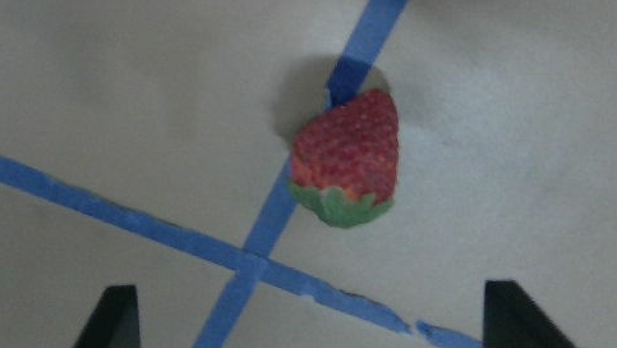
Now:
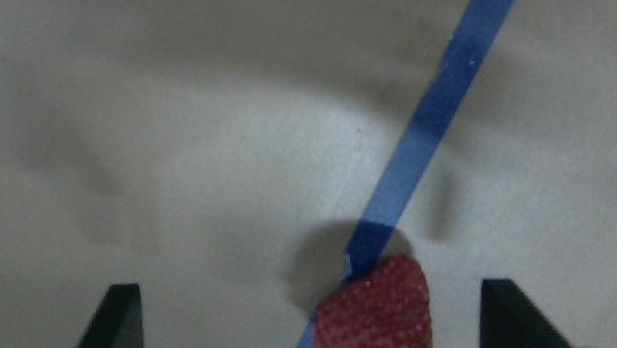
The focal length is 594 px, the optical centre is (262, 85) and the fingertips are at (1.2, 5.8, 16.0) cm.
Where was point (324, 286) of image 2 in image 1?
[305, 117]
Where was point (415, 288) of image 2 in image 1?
[385, 113]
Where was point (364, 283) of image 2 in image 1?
[340, 107]
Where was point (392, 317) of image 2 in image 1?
[361, 131]
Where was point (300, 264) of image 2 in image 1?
[284, 95]
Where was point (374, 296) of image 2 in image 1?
[347, 115]
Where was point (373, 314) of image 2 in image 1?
[344, 127]
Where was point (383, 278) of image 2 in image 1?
[357, 103]
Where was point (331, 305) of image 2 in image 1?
[308, 126]
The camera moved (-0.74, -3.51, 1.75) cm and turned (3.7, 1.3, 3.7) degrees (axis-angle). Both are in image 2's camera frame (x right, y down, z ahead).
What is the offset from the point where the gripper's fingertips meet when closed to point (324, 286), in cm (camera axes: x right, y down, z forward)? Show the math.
In image 1: (305, 117)
Lens distortion: small
With the camera's turn undone = (305, 117) rotated by (-3.7, -1.3, -3.7) degrees = (295, 153)
Disparity in y = 153 - 286 = -133 px
Pixels from centre = 153 - 85 = 68 px
Depth = (focal length * move down - pixels from centre * move ahead) / disparity = (594 * (-3.51) - 68 * 1.75) / (-133) = (-2084.94 - 119) / (-133) = -2203.94 / (-133) = 16.6 cm
Right of the camera = (x - centre x) * depth / focal length = (324 - 262) * 16.6 / 594 = 1.7 cm
Down from the camera = (y - centre y) * depth / focal length = (286 - 85) * 16.6 / 594 = 5.6 cm
Offset = (right, down, depth) - fingertips = (1.7, 5.6, 16.6) - (1.2, 5.8, 16.0) = (0.5, -0.2, 0.6) cm
Between the fingers? yes
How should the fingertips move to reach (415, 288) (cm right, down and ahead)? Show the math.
In image 1: (385, 113)
Lens distortion: small
With the camera's turn undone = (385, 113) rotated by (-3.7, -1.3, -3.7) degrees = (374, 144)
Disparity in y = 144 - 288 = -144 px
Pixels from centre = 144 - 85 = 59 px
Depth = (focal length * move down - pixels from centre * move ahead) / disparity = (594 * (-3.51) - 59 * 1.75) / (-144) = (-2084.94 - 103.25) / (-144) = -2188.19 / (-144) = 15.2 cm
Right of the camera = (x - centre x) * depth / focal length = (415 - 262) * 15.2 / 594 = 3.9 cm
Down from the camera = (y - centre y) * depth / focal length = (288 - 85) * 15.2 / 594 = 5.2 cm
Offset = (right, down, depth) - fingertips = (3.9, 5.2, 15.2) - (1.2, 5.8, 16.0) = (2.7, -0.6, -0.8) cm
Between the fingers? maybe
